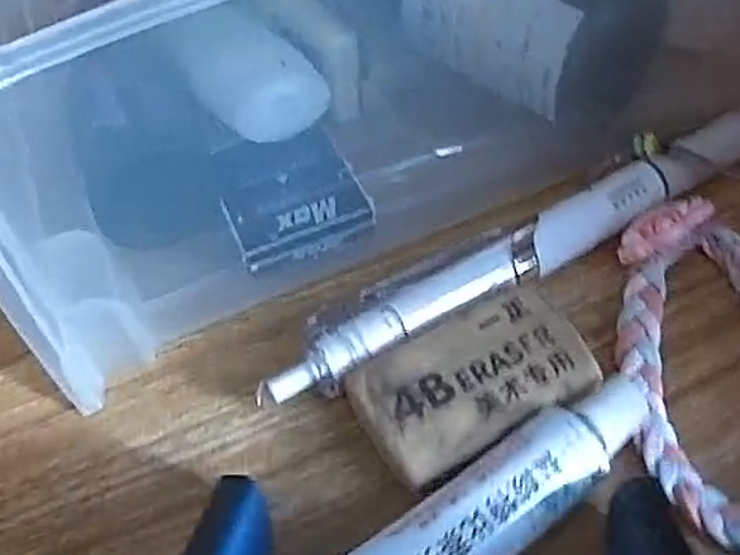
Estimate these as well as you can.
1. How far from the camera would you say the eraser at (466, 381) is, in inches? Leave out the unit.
5.2
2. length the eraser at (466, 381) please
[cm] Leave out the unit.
4.1
